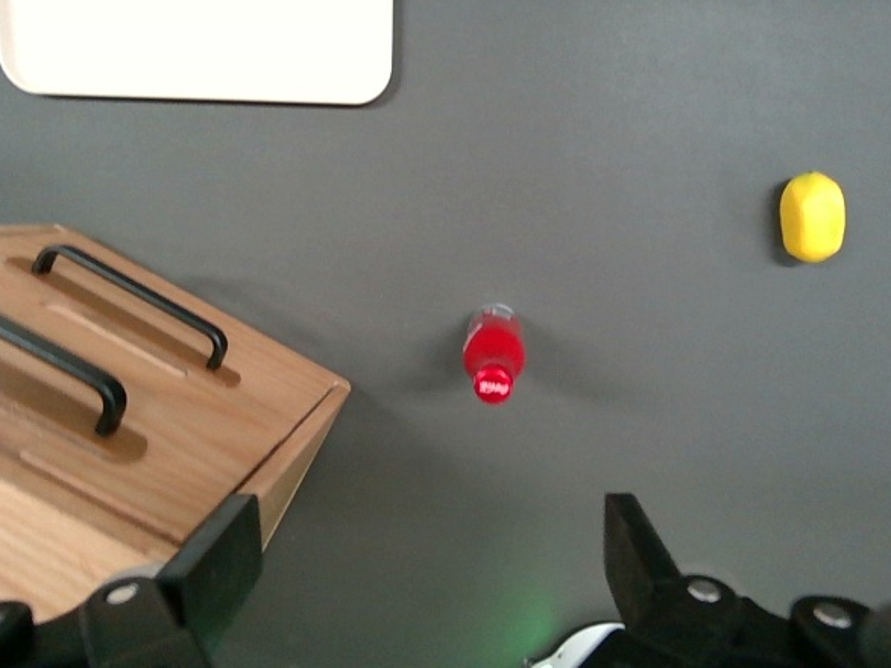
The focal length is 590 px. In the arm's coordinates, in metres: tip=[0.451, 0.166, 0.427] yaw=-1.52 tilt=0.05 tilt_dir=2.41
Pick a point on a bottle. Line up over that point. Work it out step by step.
Bottle: at (494, 352)
Spot straight below the gripper: (468, 287)
Offset right in the image ≈ 0.021 m
Offset up in the image ≈ -0.031 m
Image right, in the arm's axes = (cos(yaw), sin(yaw)) = (cos(-1.52), sin(-1.52)) = (0.051, -0.999)
Image up, in the arm's axes = (-sin(yaw), cos(yaw)) = (0.999, 0.051)
Move = offset right * image right + offset up * image up = 0.021 * (0.051, -0.999) + (-0.031) * (0.999, 0.051) = (-0.030, -0.023) m
Target = tip + move = (0.451, 0.166) + (-0.030, -0.023) = (0.421, 0.143) m
Length of the move = sqrt((-0.030)^2 + (-0.023)^2) = 0.038 m
Already lined up (within 0.02 m)? 0.038 >= 0.02, so no
